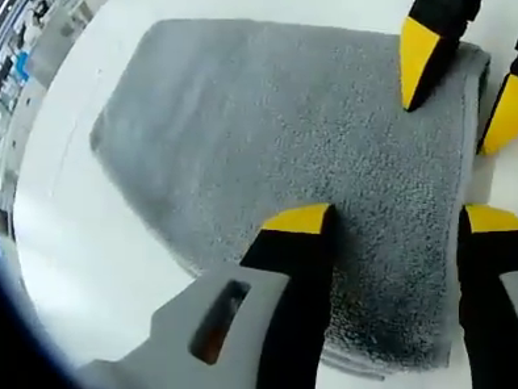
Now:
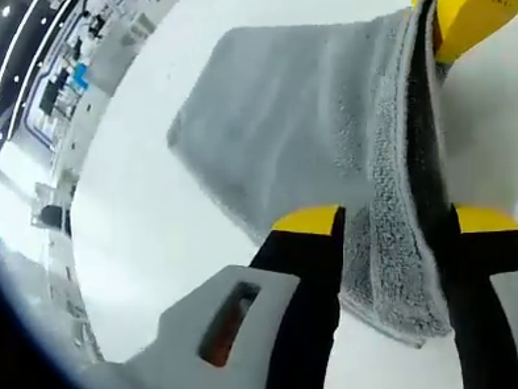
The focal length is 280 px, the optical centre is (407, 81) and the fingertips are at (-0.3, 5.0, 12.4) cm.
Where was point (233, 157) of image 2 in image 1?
[158, 165]
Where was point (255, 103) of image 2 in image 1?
[183, 104]
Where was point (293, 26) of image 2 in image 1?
[225, 20]
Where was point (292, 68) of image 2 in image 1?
[222, 68]
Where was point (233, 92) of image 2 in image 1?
[159, 91]
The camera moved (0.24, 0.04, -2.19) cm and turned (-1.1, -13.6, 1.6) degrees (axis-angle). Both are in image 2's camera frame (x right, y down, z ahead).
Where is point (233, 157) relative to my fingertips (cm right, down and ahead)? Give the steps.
Same point in image 1: (158, 165)
Lens distortion: too large to triangulate
Depth ≈ 19.6 cm
Right of the camera ≈ -14.6 cm
Down from the camera ≈ 6.3 cm
From the fingertips = (right, down, depth) - fingertips = (-14.6, 6.3, 19.6) - (-0.3, 5.0, 12.4) = (-14.3, 1.3, 7.2) cm
Would closing now pinch that exact spot? no
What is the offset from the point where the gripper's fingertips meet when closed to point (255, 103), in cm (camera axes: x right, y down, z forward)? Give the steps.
Same point in image 1: (183, 104)
Lens distortion: too large to triangulate
Depth ≈ 22.3 cm
Right of the camera ≈ -13.5 cm
Down from the camera ≈ 1.9 cm
From the fingertips = (right, down, depth) - fingertips = (-13.5, 1.9, 22.3) - (-0.3, 5.0, 12.4) = (-13.2, -3.1, 9.9) cm
Would closing now pinch that exact spot? no
